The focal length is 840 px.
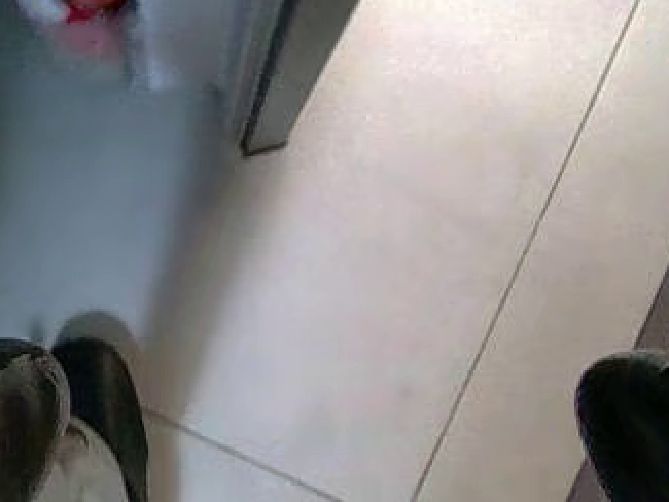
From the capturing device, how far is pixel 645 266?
675mm

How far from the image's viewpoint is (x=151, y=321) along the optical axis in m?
0.613

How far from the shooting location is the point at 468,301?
65.2 centimetres

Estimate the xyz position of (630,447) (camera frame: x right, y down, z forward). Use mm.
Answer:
(32, 22, 95)

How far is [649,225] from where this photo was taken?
678mm

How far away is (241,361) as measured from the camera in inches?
24.52

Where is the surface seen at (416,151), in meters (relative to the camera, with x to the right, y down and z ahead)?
(0.061, -0.076, 0.654)

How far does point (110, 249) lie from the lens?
2.001 ft

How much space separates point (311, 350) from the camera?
63.1 cm

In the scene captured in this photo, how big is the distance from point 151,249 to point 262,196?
0.093 m

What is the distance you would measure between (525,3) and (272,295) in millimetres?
302

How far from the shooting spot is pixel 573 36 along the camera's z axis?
681mm

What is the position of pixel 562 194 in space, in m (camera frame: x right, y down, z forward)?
(0.174, -0.043, 0.670)

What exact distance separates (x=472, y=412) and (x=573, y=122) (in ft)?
0.782

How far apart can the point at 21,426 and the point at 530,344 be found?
1.965 feet

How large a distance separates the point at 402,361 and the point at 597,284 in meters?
0.164

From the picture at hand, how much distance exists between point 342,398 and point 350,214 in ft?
0.456

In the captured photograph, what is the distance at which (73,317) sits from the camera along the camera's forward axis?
603 millimetres
